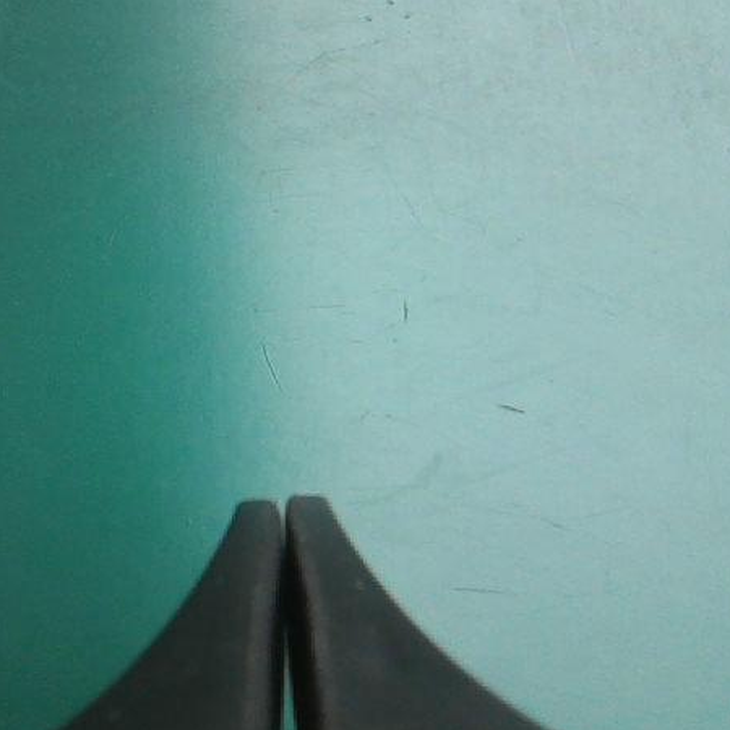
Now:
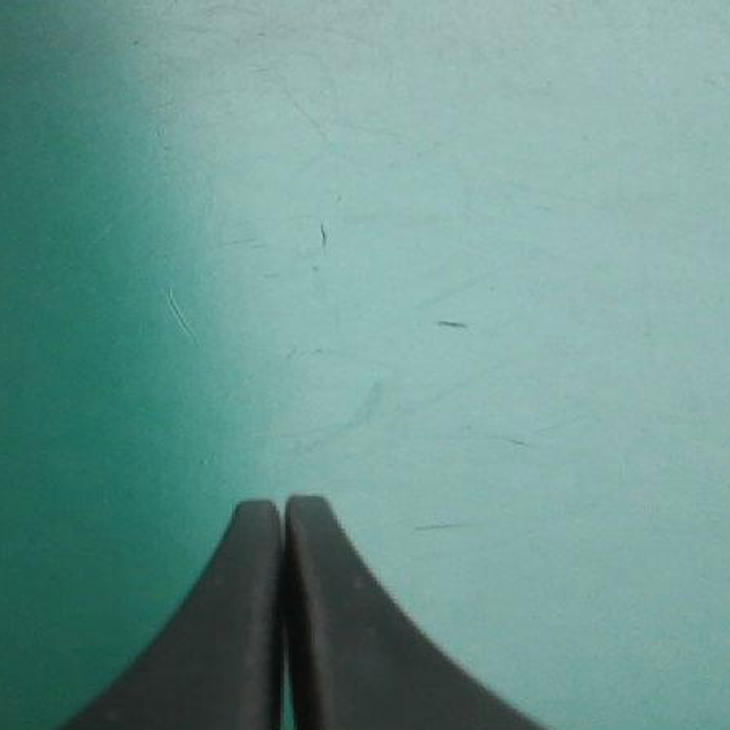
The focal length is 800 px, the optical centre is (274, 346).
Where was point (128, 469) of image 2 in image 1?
[211, 499]
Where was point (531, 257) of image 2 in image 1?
[590, 356]
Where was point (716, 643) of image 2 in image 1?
[706, 728]
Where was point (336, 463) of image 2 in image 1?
[393, 520]
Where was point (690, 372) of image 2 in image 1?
[720, 483]
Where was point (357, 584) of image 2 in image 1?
on the gripper
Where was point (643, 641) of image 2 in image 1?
[642, 718]
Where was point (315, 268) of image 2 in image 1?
[395, 340]
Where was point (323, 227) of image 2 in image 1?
[406, 303]
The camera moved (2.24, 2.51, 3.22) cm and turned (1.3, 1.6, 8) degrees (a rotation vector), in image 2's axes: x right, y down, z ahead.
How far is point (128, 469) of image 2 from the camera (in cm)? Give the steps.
Match in image 1: (211, 499)
Lens distortion: small
With the camera's turn undone = (211, 499) rotated by (-1.3, -1.6, -8) degrees = (212, 527)
Shift in x = 212 - 128 = 84 px
Pixels from centre = 212 - 274 = -62 px
Depth = (focal length * move right - pixels from centre * move ahead) / shift = (800 * 2.24 - (-62) * 3.22) / 84 = (1792 - (-199.64)) / 84 = 1991.64 / 84 = 23.7 cm
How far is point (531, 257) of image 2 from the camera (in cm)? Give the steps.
Match in image 1: (590, 356)
Lens distortion: small
With the camera's turn undone = (590, 356) rotated by (-1.3, -1.6, -8) degrees = (564, 332)
Shift in y = 332 - 257 = 75 px
Pixels from centre = 332 - 346 = -14 px
Depth = (focal length * move down - pixels from centre * move ahead) / shift = (800 * 2.51 - (-14) * 3.22) / 75 = (2008 - (-45.08)) / 75 = 2053.08 / 75 = 27.4 cm
